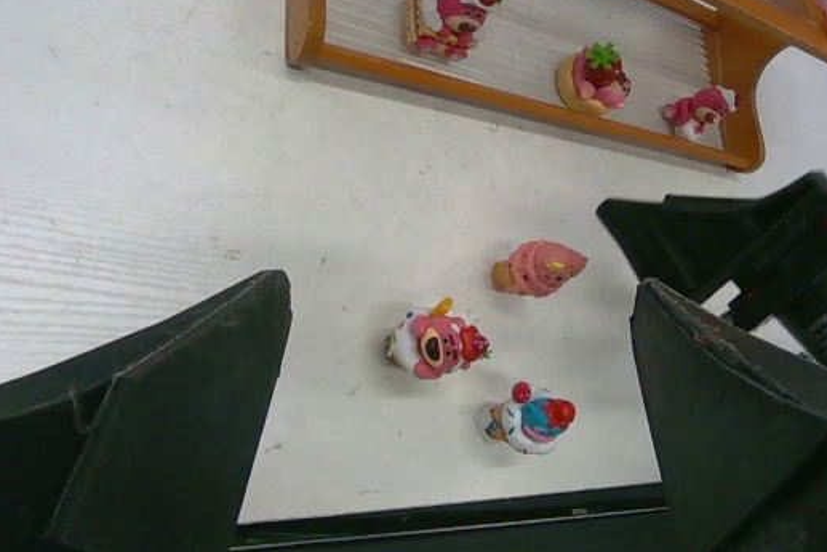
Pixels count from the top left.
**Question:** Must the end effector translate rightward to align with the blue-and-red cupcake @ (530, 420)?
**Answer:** yes

